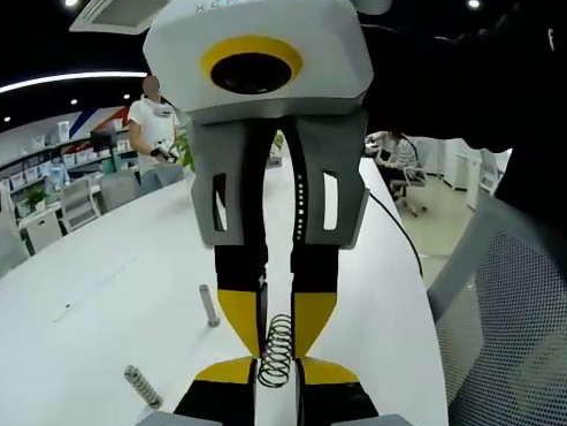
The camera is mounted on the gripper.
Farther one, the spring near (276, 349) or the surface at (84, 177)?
Farther: the surface at (84, 177)
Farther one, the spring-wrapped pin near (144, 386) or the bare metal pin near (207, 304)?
Farther: the bare metal pin
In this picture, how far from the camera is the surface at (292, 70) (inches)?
Depth: 2.5 in.
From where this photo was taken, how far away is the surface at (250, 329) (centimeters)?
About 11.4 cm from the camera.
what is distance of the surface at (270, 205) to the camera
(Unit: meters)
0.739 m.
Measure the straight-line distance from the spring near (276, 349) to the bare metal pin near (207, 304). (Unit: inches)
Just about 6.7 in.
